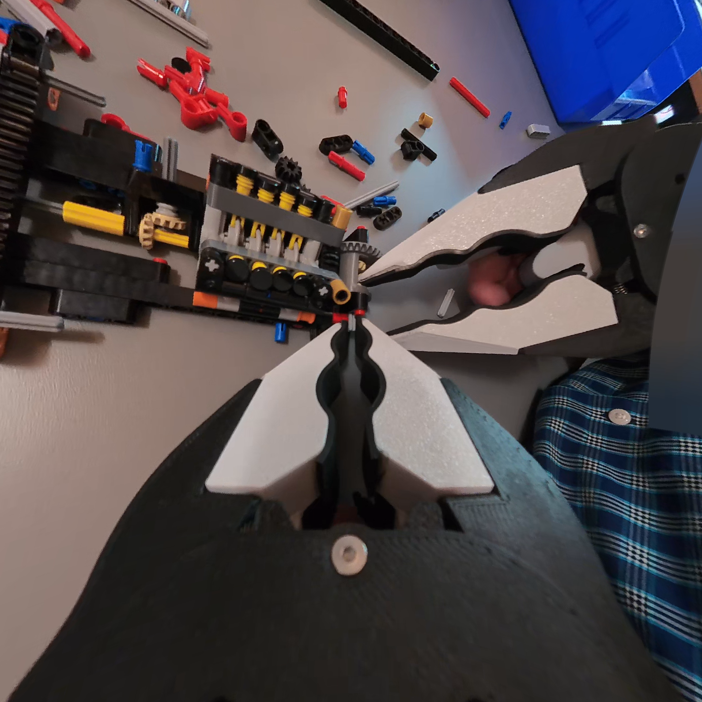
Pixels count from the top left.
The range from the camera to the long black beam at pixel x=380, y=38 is 21 cm.
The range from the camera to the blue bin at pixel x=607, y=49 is 29 cm.
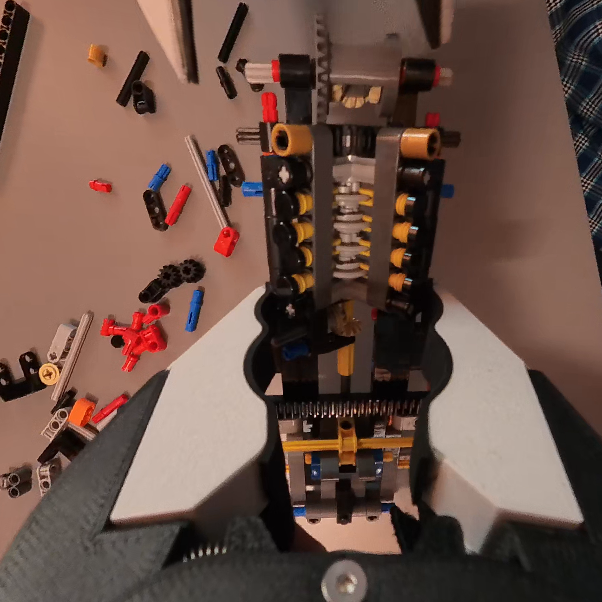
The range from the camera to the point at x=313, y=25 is 21 cm.
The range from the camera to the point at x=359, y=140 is 11 cm.
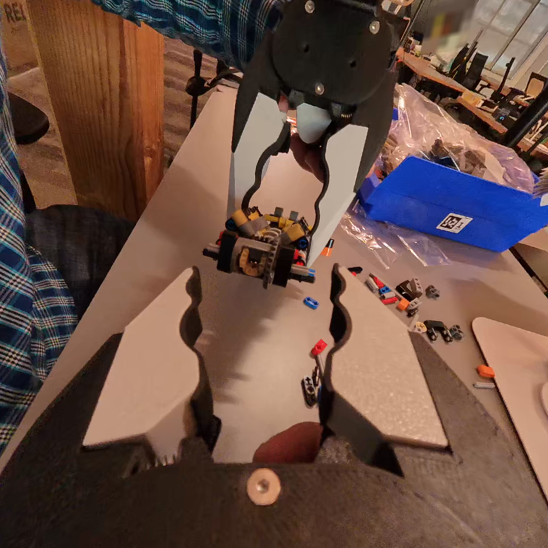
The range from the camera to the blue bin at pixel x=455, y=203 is 41 cm.
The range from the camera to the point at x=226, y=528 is 4 cm.
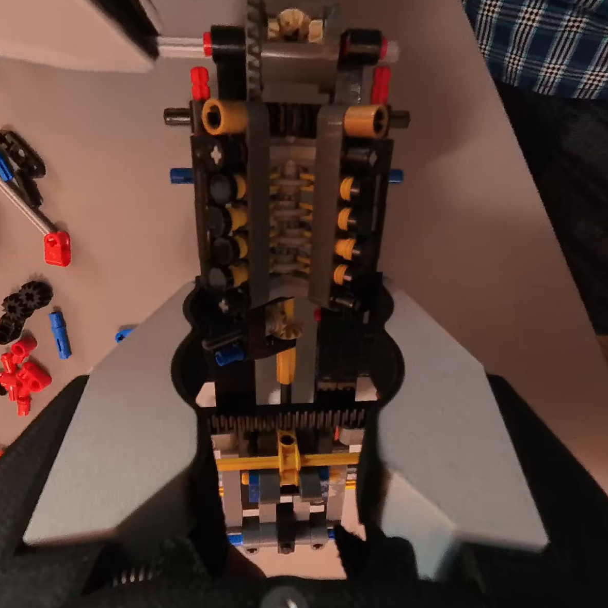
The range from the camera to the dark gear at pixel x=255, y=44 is 10 cm.
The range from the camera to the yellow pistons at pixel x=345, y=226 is 11 cm.
